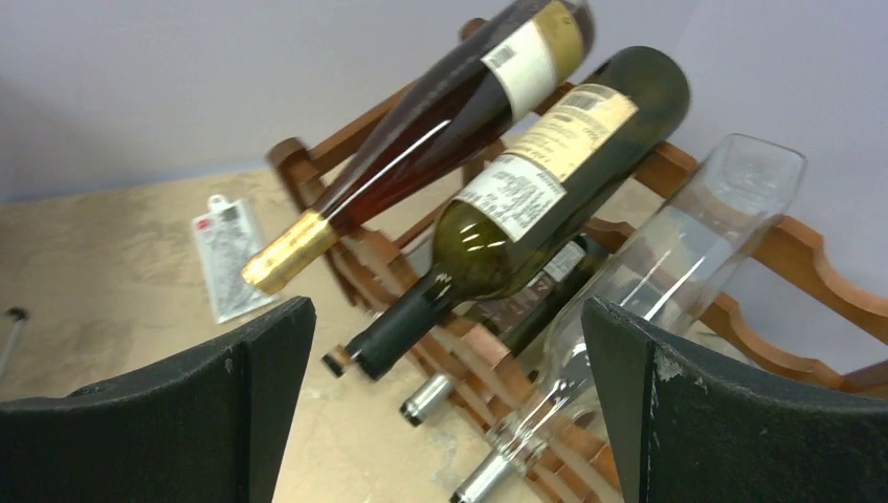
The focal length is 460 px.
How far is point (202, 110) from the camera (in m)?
0.575
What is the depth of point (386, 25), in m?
0.513
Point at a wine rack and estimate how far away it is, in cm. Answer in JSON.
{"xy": [586, 466], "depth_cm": 24.5}
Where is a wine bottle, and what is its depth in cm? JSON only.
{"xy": [475, 93], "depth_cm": 31.7}
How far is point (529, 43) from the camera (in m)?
0.327
